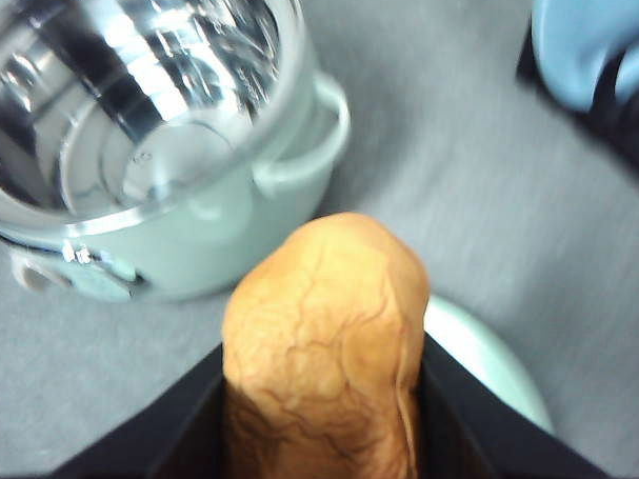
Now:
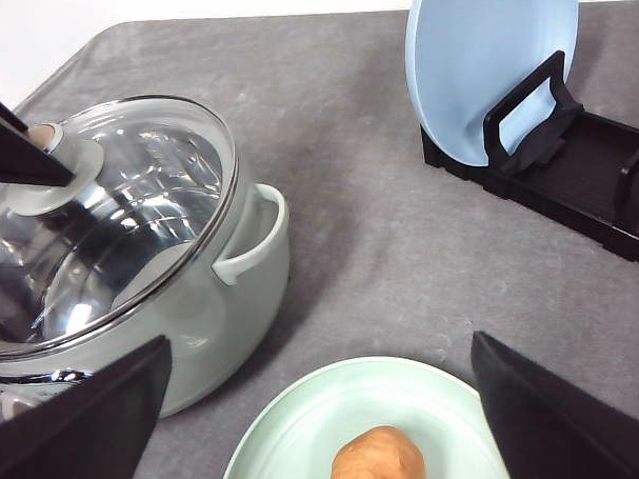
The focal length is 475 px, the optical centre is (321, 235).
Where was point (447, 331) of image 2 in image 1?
[486, 280]
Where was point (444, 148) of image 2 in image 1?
[547, 78]
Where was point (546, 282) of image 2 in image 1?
[608, 260]
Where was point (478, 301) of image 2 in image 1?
[527, 261]
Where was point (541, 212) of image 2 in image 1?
[629, 178]
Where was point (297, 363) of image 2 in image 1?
hidden
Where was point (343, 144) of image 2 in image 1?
[422, 32]
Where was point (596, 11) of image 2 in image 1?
out of view
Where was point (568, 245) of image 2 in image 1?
out of view
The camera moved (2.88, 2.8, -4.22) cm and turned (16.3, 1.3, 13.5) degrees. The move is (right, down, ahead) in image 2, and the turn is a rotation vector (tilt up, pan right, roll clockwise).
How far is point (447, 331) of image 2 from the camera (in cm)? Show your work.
Same point in image 1: (486, 280)
Lens distortion: small
Without the rotation = (486, 280) rotated by (-16.3, -1.3, -13.5) degrees = (506, 380)
Shift in x = 506 − 447 = 59 px
Pixels from centre = 506 − 321 = 185 px
Depth = (focal length × move right − pixels from centre × move ahead) ÷ shift = (475 × 2.88 − 185 × (-4.22)) ÷ 59 = (1368 − (-780.7)) ÷ 59 = 2148.7 ÷ 59 = 36.4 cm
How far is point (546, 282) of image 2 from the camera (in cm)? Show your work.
Same point in image 1: (608, 260)
Lens distortion: small
Without the rotation = (608, 260) rotated by (-16.3, -1.3, -13.5) degrees = (617, 328)
Shift in x = 617 − 546 = 71 px
Pixels from centre = 617 − 321 = 296 px
Depth = (focal length × move right − pixels from centre × move ahead) ÷ shift = (475 × 2.88 − 296 × (-4.22)) ÷ 71 = (1368 − (-1249.12)) ÷ 71 = 2617.12 ÷ 71 = 36.9 cm
